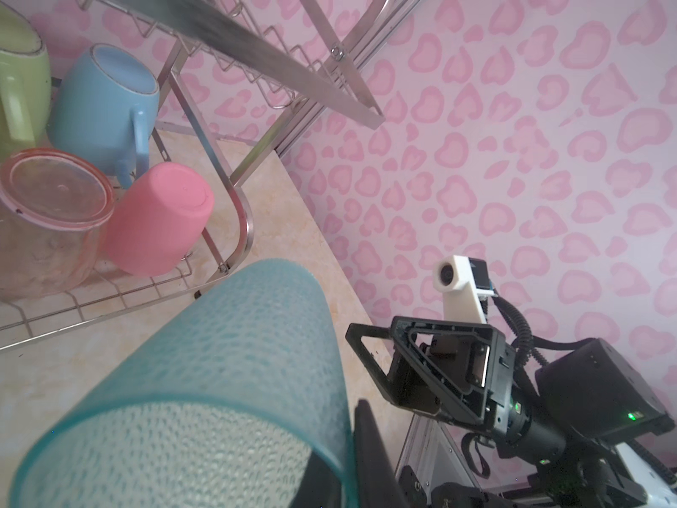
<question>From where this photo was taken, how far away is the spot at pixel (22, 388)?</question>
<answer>24.6 cm</answer>
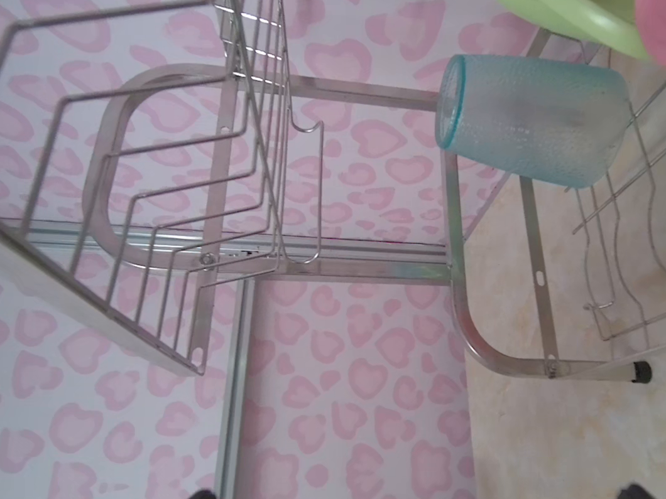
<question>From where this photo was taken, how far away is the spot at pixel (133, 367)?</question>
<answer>77.2 cm</answer>
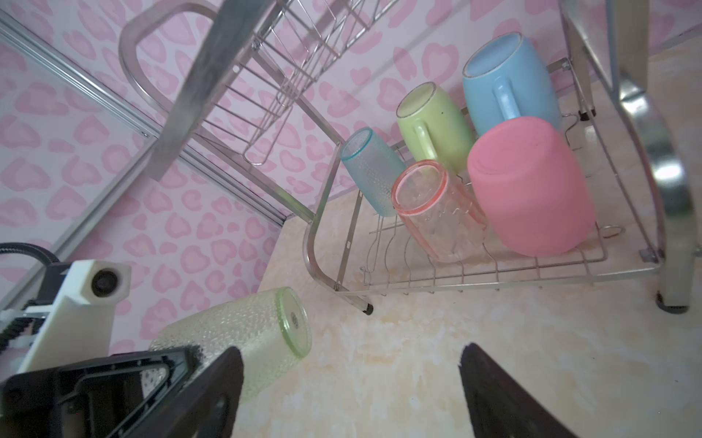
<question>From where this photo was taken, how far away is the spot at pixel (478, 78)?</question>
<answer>24.8 cm</answer>
